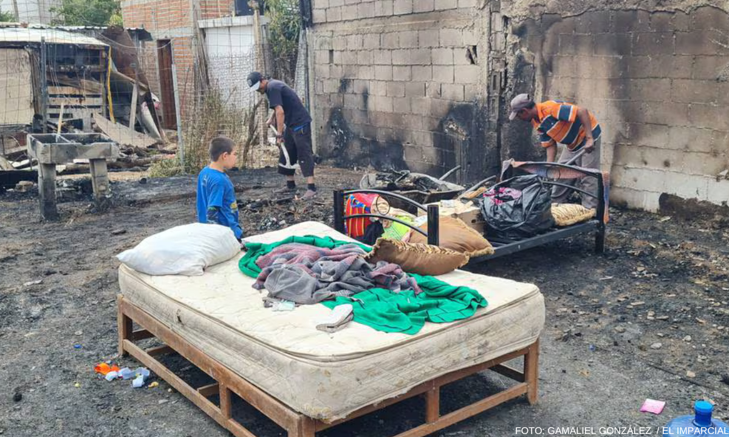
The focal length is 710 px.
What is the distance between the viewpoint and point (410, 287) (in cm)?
411

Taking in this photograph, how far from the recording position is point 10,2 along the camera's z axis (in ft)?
96.1

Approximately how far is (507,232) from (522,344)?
257 centimetres

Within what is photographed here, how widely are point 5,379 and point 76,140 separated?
5599 mm

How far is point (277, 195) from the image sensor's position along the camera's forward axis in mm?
10016

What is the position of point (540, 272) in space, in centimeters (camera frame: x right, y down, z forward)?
(160, 49, 650)

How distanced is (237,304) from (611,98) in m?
6.02

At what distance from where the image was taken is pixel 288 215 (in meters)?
8.77

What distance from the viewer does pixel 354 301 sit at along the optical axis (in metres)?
3.86

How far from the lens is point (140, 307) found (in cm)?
460

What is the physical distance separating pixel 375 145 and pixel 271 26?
13.4 feet

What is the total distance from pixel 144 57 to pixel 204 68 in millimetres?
5821

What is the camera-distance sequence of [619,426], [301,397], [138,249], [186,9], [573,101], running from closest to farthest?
[301,397] → [619,426] → [138,249] → [573,101] → [186,9]

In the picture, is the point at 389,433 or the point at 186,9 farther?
the point at 186,9

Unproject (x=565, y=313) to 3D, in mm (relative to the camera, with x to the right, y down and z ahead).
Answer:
(1545, 732, 5484)

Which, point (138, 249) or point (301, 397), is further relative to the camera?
point (138, 249)

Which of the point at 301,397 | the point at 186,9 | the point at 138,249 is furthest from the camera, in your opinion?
the point at 186,9

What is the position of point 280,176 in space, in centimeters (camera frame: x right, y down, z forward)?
(-135, -68, 1152)

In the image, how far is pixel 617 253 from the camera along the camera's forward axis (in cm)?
689

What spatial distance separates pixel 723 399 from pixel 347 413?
228cm

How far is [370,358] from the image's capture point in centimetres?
322

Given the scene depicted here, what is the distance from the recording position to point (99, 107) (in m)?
16.0

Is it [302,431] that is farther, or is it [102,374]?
[102,374]
